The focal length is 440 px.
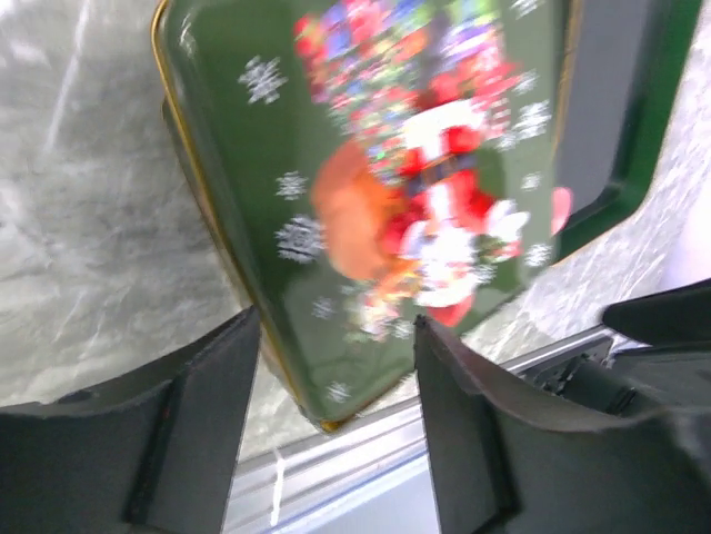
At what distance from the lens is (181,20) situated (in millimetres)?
114

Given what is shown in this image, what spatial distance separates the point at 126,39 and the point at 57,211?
2.65 inches

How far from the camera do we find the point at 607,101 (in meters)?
0.35

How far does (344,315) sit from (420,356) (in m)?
0.04

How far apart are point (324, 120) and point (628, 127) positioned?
0.37 meters

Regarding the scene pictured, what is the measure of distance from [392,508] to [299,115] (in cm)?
39.4

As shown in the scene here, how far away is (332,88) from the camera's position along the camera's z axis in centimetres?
14.2

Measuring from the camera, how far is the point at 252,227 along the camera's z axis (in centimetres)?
14.3

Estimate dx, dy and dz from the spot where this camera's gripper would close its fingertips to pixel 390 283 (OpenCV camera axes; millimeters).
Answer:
(21, -12, 36)

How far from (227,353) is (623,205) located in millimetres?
437

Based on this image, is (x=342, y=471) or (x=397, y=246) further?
(x=342, y=471)

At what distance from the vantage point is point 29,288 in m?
0.17

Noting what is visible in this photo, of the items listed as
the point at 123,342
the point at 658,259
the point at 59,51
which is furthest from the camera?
the point at 658,259

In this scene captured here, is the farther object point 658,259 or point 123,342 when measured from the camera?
point 658,259

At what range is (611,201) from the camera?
42.6cm

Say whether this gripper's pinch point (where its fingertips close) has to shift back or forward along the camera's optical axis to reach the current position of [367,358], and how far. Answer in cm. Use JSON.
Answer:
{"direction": "forward", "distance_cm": 4.2}

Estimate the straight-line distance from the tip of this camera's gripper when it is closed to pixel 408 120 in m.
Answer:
0.08

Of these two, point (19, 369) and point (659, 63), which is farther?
point (659, 63)

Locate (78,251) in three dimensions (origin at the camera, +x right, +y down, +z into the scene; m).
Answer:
(-0.109, -0.007, 0.170)

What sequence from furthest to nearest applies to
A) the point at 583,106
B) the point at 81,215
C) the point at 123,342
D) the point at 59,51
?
the point at 583,106 → the point at 123,342 → the point at 81,215 → the point at 59,51

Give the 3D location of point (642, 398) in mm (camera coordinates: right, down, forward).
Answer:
(308, 137, 459)

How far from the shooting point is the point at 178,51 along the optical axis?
0.12 metres

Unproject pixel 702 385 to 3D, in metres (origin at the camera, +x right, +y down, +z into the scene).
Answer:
(0.153, 0.051, 0.189)

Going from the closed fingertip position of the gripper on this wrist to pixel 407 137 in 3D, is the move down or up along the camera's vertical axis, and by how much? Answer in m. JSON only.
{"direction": "up", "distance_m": 0.068}

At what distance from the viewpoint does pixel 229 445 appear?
0.393 feet

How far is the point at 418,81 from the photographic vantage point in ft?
0.52
